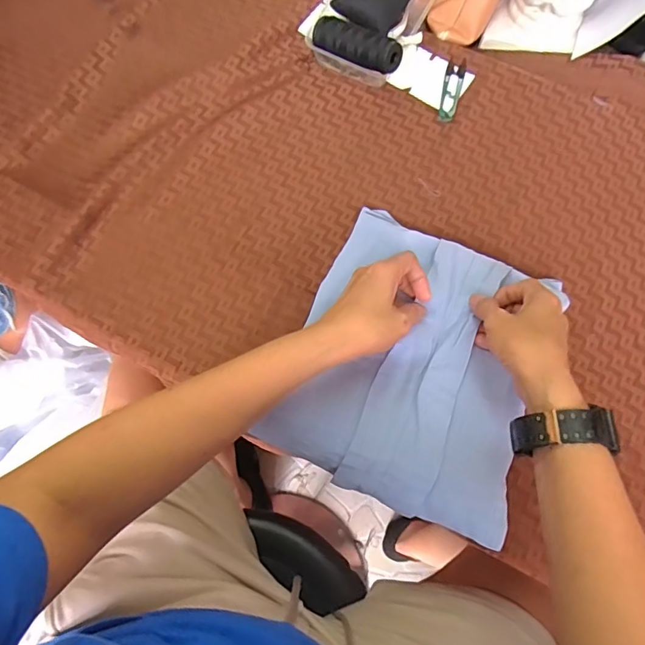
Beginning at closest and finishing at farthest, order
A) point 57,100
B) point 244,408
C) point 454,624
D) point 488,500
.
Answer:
point 244,408, point 488,500, point 454,624, point 57,100

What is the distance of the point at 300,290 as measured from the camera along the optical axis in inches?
19.96

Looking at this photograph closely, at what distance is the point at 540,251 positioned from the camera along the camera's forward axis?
531 millimetres

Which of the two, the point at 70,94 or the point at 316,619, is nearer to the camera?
the point at 316,619

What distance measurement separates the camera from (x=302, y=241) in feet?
1.733

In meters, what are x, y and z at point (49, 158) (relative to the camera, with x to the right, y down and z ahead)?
(-0.313, -0.188, 0.545)

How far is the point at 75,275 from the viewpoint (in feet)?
1.644

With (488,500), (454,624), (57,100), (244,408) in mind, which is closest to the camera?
(244,408)

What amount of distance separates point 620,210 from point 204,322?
489 millimetres

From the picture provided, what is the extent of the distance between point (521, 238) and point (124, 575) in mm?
535

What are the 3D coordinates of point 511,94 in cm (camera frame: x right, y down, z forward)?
(23.9, -28.9, 60.1)

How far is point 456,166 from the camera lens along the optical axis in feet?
1.858

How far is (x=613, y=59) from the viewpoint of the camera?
60.9cm

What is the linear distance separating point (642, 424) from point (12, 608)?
528 mm

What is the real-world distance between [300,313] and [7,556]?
0.317 m

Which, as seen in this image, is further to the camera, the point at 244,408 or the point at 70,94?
the point at 70,94

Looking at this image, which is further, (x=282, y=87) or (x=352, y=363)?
(x=282, y=87)

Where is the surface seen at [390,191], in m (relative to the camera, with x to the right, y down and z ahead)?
(0.079, -0.153, 0.553)

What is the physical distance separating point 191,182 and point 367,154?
0.209 metres

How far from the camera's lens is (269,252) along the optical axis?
0.523 m

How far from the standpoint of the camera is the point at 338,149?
0.570m

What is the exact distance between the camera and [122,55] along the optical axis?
23.42 inches

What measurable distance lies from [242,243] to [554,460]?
14.38 inches
